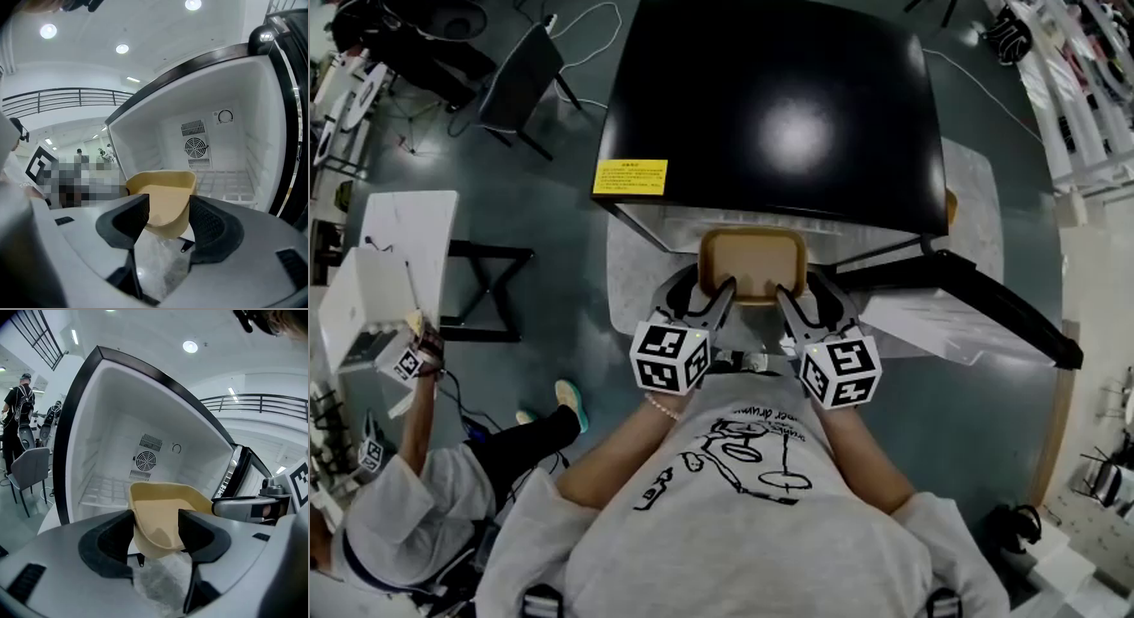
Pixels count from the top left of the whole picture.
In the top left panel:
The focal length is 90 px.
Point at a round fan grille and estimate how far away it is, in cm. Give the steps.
Position in the image: (197, 146)
Edge pixels: (187, 140), (202, 155)
Size in pixels = √((202 − 187)² + (155 − 140)²) = 21 px
Physical size ≈ 8.2 cm
Depth = focal length × physical size / size in pixels = 90 × 8.2 / 21 = 35.1 cm
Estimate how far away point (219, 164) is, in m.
0.313
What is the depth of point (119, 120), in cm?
21.7
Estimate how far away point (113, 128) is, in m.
0.259
